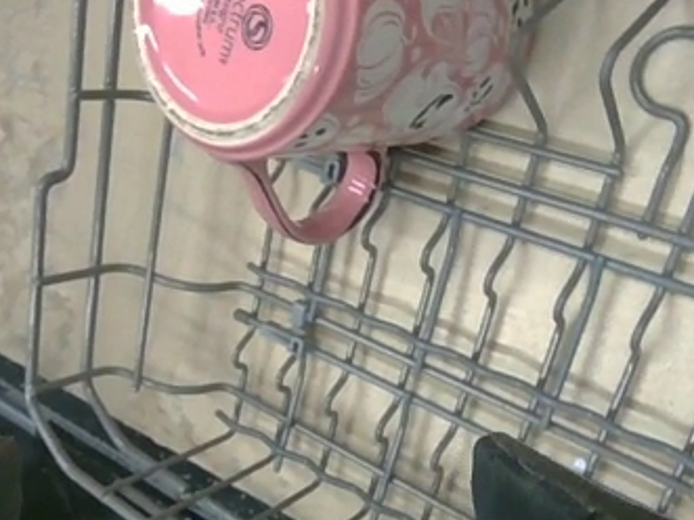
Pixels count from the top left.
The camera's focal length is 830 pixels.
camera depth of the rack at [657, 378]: 312 mm
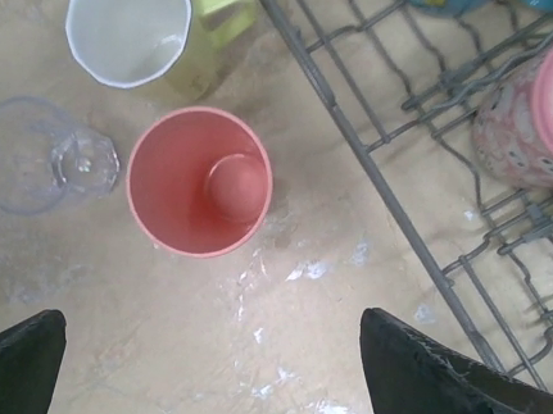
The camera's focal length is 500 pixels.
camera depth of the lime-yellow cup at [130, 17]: 354 mm
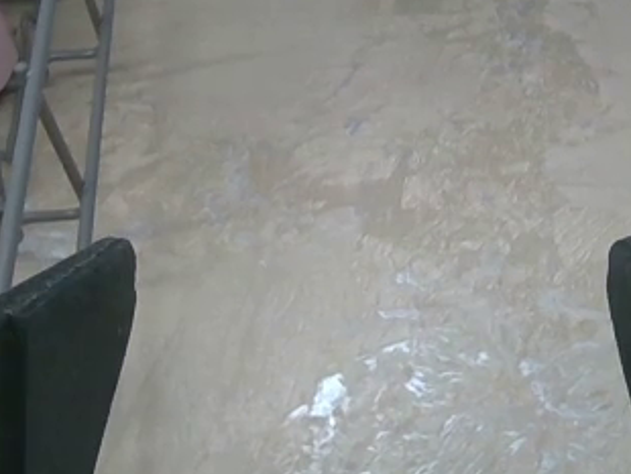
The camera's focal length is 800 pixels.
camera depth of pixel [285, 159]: 327 mm
